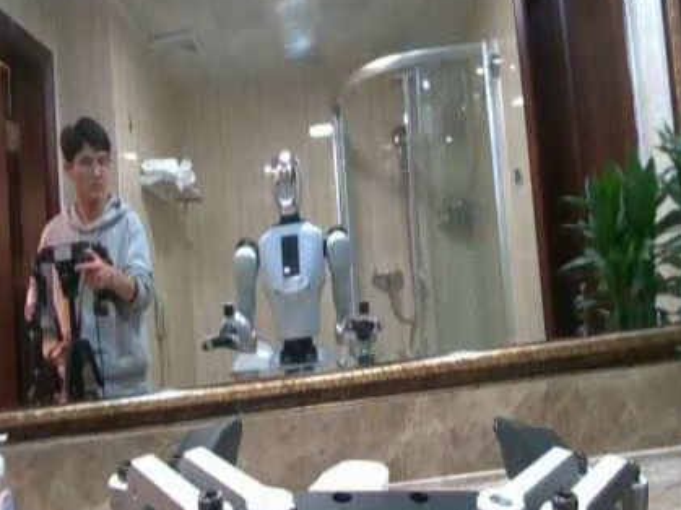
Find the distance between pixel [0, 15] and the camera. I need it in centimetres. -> Approximately 207.5 cm
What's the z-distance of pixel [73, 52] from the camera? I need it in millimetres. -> Approximately 2411 mm
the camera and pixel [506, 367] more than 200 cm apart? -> No
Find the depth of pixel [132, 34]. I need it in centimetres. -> Approximately 261.7 cm
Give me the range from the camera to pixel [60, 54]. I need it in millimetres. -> Approximately 2412 mm
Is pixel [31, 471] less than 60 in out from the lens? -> Yes
